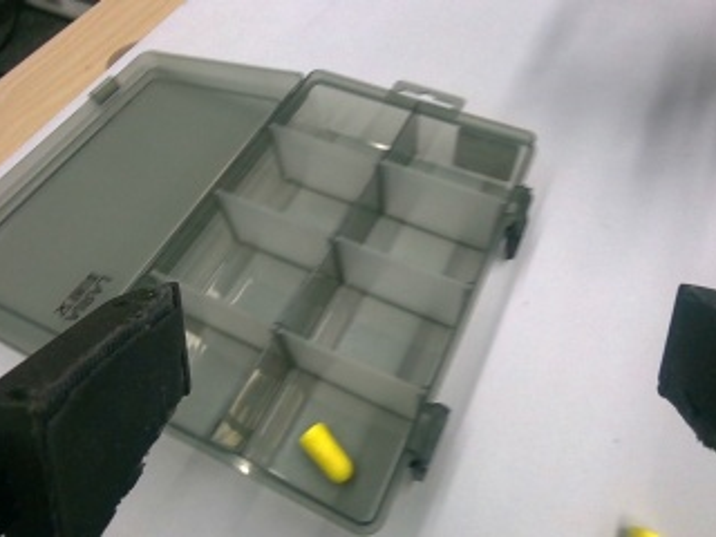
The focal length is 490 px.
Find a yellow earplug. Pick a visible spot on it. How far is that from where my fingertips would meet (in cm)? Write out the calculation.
Where the fingertips would meet: pixel (421, 300), depth ≈ 11.4 cm
Yellow earplug: pixel (323, 448), depth ≈ 19.7 cm
Ahead = object depth − fingertip depth = 19.7 − 11.4 = 8.3 cm
Right of the fingertips ≈ -3.3 cm
Down from the fingertips ≈ 6.6 cm
Total distance = √(ahead² + right² + down²) = √(8.3² + (-3.3)² + 6.6²) = 11.1 cm
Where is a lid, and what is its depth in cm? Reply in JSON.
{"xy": [23, 262], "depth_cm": 25.7}
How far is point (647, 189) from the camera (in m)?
0.281
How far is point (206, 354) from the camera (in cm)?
23.0
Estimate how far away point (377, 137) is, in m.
0.287
